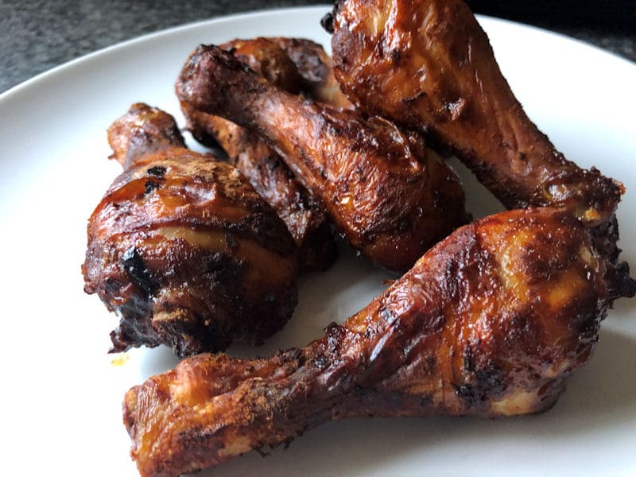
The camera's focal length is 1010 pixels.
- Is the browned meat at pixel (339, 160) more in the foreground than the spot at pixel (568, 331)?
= No.
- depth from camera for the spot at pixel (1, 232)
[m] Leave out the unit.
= 0.392
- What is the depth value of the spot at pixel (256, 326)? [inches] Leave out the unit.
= 13.0
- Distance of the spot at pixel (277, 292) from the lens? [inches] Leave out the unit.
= 13.0
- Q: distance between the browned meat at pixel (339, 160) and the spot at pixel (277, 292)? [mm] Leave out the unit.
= 49
